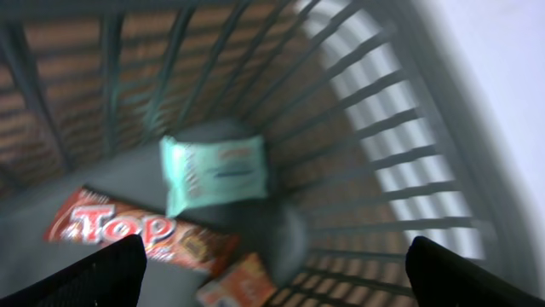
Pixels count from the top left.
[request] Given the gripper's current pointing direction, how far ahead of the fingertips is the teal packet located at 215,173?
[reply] About 9.0 in.
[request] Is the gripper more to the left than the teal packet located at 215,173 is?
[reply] No.
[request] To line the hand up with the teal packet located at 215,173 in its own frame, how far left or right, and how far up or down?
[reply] 2.9 in left, 4.0 in down.
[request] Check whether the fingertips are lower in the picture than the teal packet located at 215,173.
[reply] Yes.
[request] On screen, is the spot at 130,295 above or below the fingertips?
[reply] Below.
